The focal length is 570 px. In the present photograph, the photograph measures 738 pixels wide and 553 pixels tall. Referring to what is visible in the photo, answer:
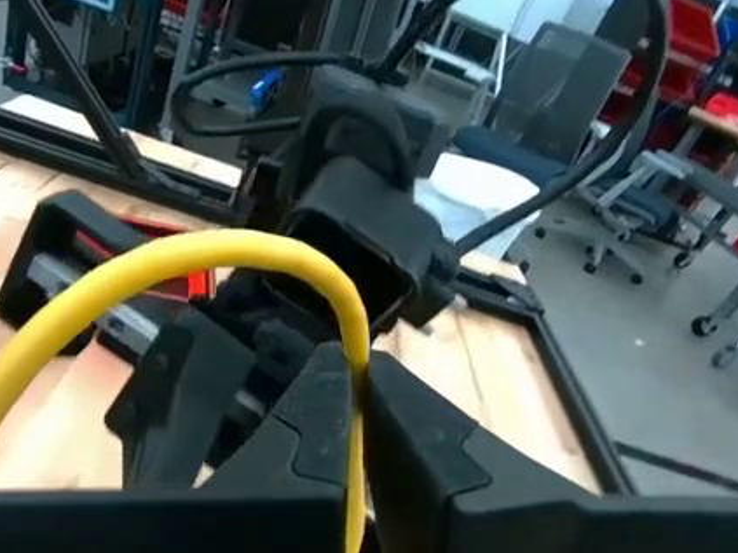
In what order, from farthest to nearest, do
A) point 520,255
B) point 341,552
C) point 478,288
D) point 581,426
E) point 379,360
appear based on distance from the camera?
point 520,255 > point 478,288 > point 581,426 > point 379,360 > point 341,552

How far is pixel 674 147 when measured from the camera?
359.6 centimetres

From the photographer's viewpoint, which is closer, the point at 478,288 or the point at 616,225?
the point at 478,288

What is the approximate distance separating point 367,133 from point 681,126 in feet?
12.653

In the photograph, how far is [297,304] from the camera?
20.6 centimetres

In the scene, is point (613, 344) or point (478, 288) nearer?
point (478, 288)

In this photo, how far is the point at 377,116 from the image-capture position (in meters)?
0.222

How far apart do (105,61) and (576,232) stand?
288.8cm

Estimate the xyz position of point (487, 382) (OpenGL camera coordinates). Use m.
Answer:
(0.117, -0.107, -0.585)

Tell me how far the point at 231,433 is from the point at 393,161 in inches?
4.61

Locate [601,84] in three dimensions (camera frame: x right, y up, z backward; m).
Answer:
(1.061, 0.887, -2.745)

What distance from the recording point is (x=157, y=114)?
8.437ft

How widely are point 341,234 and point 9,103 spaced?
699 mm

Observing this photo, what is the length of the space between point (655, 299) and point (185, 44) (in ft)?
9.415

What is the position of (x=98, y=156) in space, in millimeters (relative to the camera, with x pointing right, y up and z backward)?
(-315, 140, -627)

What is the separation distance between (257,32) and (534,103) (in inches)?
62.99

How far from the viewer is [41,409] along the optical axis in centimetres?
34.7

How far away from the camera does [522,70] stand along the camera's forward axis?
3.050 m

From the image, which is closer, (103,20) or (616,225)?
(103,20)

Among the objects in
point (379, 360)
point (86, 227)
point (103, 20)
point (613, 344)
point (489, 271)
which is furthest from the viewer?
point (613, 344)

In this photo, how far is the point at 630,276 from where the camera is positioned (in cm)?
361.6

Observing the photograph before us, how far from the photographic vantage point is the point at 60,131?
631 millimetres

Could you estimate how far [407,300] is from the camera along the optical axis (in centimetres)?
19.2
